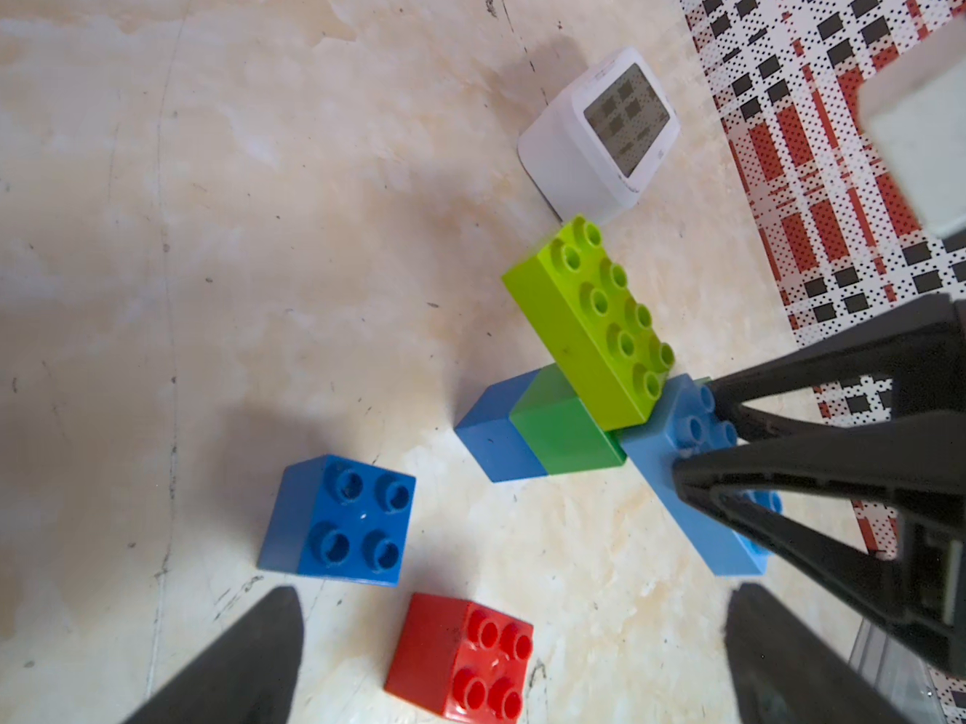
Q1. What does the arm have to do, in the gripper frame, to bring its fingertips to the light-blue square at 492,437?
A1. 0.8 centimetres to the left, 4.5 centimetres down and 10.8 centimetres forward.

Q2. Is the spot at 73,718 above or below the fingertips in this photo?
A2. Below.

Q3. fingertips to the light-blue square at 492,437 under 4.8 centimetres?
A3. No.

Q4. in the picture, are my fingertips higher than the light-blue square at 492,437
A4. No.

